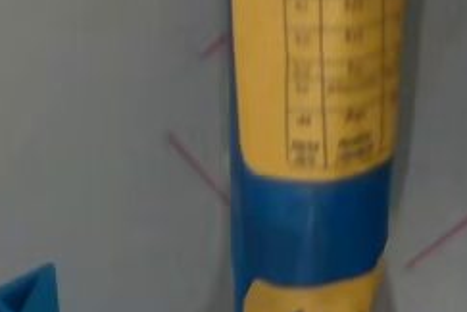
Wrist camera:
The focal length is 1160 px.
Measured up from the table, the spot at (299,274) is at 3.3cm.
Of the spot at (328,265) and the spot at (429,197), the spot at (328,265) is higher.
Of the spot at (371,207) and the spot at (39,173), the spot at (371,207) is higher.
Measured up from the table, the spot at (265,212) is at 2.9cm.
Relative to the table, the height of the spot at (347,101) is 3.3cm.
